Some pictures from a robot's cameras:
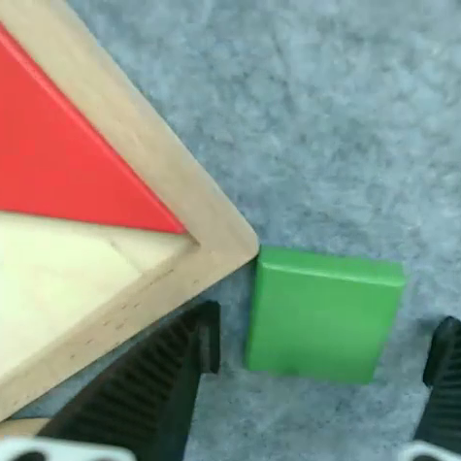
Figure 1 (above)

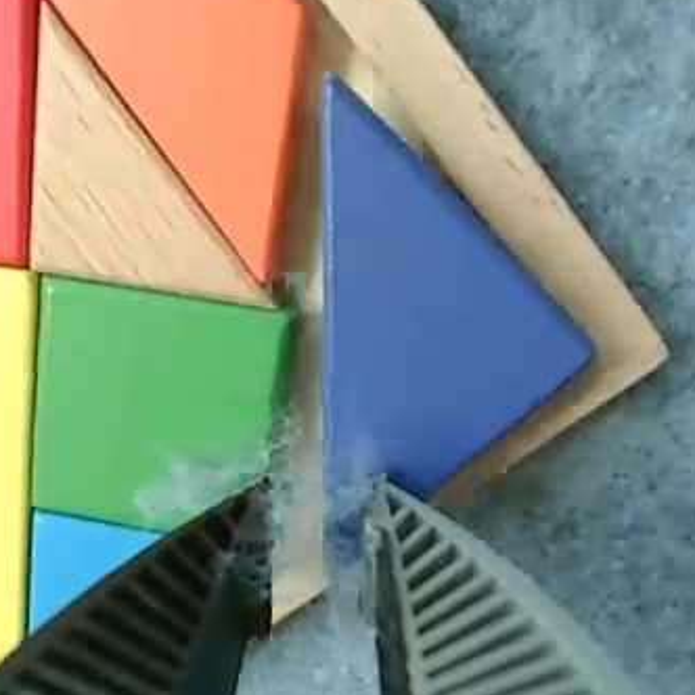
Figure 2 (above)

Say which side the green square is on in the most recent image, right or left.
left
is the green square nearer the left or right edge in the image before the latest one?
right
